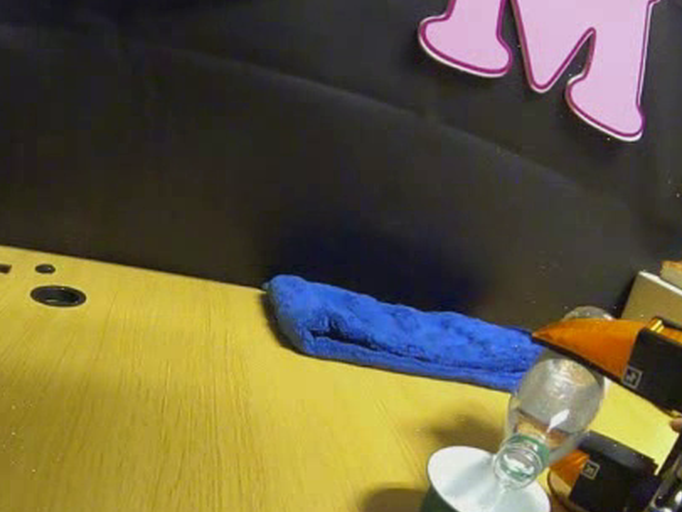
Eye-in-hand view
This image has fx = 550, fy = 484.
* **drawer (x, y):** Drawer not visible.
* **pixel of the wooden table:** (24, 442)
* **blue cloth (x, y):** (386, 330)
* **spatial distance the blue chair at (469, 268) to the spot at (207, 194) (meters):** Not in view.
* **the spot at (357, 176) z distance from camera (meters):** 0.581
* **the open teacup at (472, 501) distance from lens (meters):** 0.268
* **the spot at (69, 164) z-depth (meters):** 0.501
